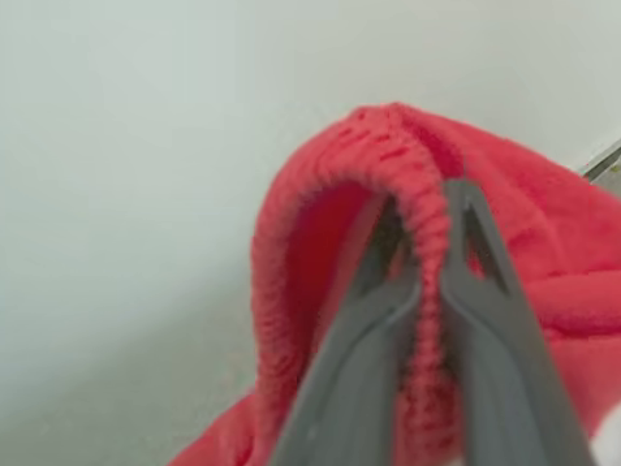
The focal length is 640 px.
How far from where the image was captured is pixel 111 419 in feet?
1.33

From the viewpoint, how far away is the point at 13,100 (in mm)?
489

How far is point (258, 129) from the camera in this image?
2.095ft

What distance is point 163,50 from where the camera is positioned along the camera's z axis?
54.7 cm

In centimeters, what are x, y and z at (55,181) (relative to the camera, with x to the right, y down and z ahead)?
(-19.7, -4.2, 53.0)

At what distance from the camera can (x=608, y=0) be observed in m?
0.99

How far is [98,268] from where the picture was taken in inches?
22.93

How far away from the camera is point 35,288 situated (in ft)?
1.81

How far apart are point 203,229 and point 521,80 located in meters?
0.55

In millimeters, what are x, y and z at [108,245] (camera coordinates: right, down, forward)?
(-170, 9, 580)

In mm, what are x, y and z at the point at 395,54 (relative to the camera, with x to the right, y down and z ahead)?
(99, -210, 718)

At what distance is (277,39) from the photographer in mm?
613

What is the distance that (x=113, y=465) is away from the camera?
0.38m

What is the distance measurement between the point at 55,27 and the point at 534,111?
0.72 meters

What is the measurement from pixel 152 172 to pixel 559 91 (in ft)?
2.24
